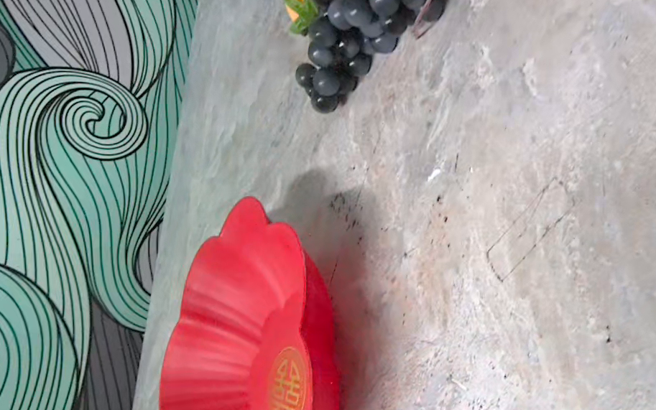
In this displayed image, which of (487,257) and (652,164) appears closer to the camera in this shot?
(652,164)

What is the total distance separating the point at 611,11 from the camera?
0.201 m

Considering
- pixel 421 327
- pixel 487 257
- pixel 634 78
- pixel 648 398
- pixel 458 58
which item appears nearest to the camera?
pixel 648 398

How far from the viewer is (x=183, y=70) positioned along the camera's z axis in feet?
2.973

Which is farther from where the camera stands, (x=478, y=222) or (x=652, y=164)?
(x=478, y=222)

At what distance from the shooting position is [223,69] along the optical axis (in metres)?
0.697

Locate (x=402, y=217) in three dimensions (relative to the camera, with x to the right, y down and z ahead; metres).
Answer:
(0.048, 0.007, 0.308)

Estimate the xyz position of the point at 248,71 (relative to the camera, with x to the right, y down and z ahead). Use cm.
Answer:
(-7.9, -14.0, 61.6)

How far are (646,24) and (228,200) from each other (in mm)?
469

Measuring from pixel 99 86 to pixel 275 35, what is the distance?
0.378 meters

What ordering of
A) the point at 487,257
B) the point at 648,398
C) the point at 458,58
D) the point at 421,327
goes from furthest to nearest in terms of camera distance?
the point at 458,58, the point at 421,327, the point at 487,257, the point at 648,398

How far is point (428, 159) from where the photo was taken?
29.6 centimetres

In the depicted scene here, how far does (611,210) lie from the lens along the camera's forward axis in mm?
180

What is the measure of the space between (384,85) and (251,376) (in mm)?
262

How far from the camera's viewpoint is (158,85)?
88.3 cm

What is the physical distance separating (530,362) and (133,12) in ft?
2.760

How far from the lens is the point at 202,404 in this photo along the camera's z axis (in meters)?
0.463

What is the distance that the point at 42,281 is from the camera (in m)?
0.778

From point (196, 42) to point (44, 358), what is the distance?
1.483ft

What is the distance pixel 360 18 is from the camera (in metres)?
0.321

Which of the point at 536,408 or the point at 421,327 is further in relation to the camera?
the point at 421,327

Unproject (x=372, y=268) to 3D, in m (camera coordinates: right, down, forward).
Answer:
(0.031, 0.039, 0.325)

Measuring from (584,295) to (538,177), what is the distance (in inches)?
2.38
